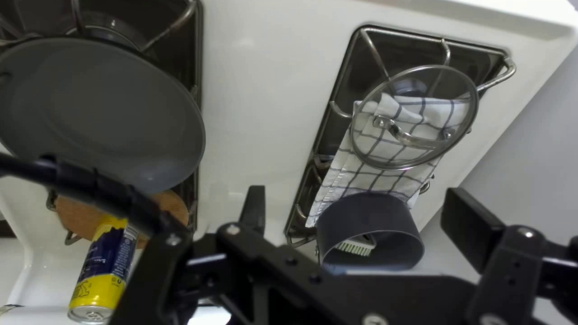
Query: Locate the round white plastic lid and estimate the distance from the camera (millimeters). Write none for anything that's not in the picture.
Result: none
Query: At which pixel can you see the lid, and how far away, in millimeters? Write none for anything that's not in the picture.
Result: (413, 119), 424 millimeters
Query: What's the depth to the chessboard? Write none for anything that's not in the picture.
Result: none
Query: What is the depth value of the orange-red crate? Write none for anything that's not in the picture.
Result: none
